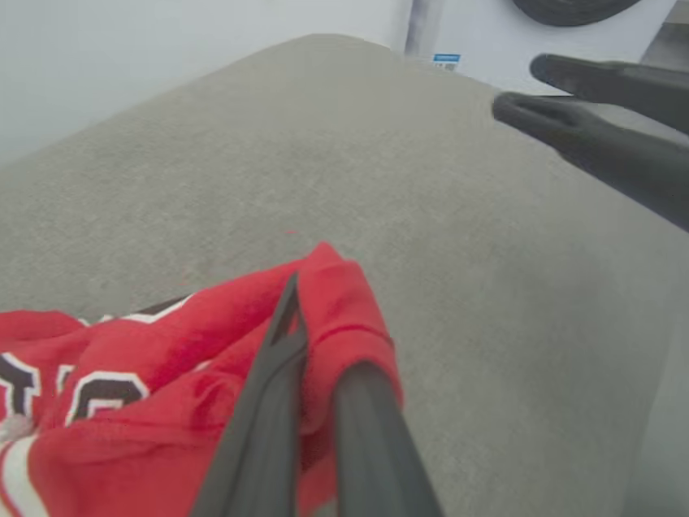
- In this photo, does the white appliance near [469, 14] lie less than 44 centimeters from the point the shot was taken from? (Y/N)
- N
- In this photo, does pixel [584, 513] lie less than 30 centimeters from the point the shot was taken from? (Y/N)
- Y
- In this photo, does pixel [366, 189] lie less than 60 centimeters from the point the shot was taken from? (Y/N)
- Y
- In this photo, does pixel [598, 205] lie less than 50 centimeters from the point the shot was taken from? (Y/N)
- Y
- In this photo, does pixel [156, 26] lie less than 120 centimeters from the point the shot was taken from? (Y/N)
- Y
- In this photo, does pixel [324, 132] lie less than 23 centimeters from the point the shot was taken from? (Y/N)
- N
